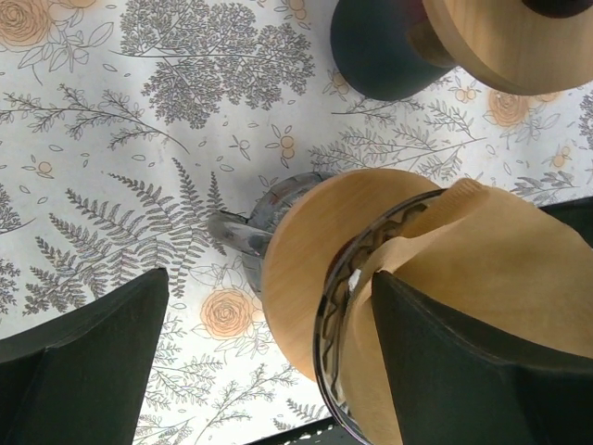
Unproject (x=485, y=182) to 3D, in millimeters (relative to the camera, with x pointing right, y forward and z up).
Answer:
(161, 348, 34)

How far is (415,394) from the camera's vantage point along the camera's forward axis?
0.105m

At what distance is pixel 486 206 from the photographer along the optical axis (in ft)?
0.505

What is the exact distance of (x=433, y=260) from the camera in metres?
0.164

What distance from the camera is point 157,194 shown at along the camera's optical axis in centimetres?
27.0

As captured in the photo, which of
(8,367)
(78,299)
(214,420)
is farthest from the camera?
(214,420)

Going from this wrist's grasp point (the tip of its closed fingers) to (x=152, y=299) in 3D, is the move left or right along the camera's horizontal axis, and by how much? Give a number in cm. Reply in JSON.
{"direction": "left", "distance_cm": 3.7}

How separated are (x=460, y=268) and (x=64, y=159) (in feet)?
0.790

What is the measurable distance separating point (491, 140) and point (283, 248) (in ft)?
0.796

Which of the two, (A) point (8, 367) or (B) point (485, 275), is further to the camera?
(B) point (485, 275)

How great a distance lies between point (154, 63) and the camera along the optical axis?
25.8cm

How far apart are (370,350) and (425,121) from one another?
226 millimetres

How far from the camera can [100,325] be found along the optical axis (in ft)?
0.294

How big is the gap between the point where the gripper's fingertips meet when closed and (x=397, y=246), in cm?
4.7

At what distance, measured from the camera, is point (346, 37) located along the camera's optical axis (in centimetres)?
27.3

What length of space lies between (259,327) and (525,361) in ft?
0.829

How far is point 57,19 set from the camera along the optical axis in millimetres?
238

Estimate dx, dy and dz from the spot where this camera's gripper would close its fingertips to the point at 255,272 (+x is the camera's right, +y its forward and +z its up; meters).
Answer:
(-0.020, 0.133, -0.015)

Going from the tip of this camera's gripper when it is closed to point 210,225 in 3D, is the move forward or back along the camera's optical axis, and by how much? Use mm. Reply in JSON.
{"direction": "forward", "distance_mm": 133}

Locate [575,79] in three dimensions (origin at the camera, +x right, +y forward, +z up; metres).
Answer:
(0.122, 0.179, 0.062)

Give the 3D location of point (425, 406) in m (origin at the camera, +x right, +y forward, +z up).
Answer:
(0.032, 0.098, -0.045)

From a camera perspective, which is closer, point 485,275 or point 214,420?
point 485,275

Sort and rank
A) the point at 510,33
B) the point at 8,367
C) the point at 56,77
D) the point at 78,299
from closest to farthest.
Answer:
the point at 8,367
the point at 510,33
the point at 56,77
the point at 78,299

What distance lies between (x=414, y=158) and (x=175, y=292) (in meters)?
0.212

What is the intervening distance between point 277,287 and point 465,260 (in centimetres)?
8.4

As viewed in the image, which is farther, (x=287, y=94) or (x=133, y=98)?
(x=287, y=94)

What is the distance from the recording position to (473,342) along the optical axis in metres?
0.083
